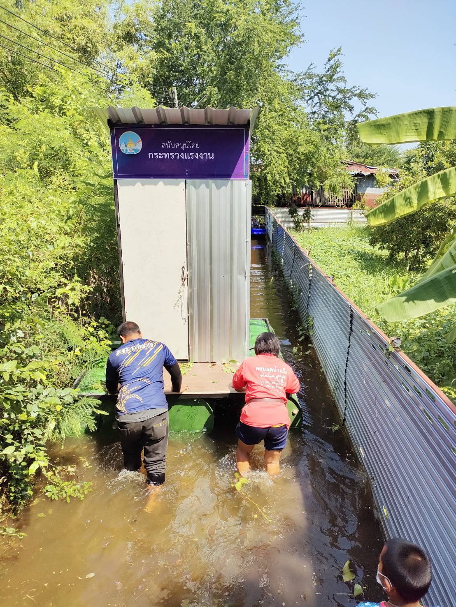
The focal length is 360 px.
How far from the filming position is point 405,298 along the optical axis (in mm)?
2873

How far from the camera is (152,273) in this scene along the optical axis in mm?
4969

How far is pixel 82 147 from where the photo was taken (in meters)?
7.82

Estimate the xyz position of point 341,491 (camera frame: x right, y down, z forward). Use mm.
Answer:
(1197, 1982, 3824)

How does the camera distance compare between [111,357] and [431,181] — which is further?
[111,357]

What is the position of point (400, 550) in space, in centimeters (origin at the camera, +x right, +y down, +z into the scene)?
(81, 116, 170)

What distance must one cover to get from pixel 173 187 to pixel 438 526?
4.36 m

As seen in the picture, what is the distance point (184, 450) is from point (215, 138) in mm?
3938

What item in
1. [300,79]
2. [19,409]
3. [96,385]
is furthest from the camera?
[300,79]

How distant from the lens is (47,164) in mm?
7492

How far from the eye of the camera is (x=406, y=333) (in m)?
5.56

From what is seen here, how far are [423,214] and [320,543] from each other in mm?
9031

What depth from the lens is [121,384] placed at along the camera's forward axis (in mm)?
3732

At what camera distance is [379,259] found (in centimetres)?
1170

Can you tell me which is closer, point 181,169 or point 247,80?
point 181,169

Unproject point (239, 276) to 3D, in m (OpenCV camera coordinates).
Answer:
(0.16, -0.37, 4.99)

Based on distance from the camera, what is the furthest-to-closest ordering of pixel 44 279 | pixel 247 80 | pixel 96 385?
pixel 247 80 → pixel 96 385 → pixel 44 279

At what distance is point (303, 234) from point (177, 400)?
1605 centimetres

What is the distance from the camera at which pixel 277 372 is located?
3.81 m

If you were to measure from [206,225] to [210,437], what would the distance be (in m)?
2.78

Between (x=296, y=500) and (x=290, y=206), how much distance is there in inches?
919

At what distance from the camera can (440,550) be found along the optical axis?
2.22 metres

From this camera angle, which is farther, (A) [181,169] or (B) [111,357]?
(A) [181,169]
